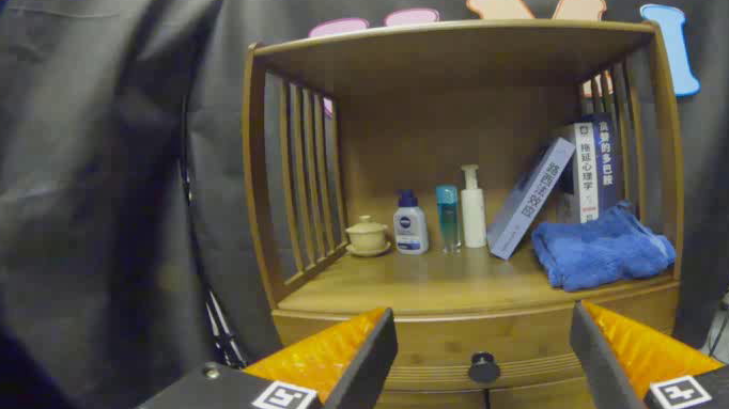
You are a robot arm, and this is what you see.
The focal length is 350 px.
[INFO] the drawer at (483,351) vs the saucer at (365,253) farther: The saucer
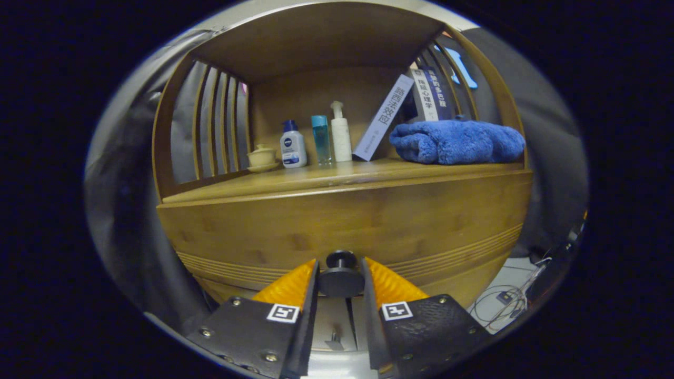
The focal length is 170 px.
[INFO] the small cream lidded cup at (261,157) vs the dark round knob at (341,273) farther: The small cream lidded cup
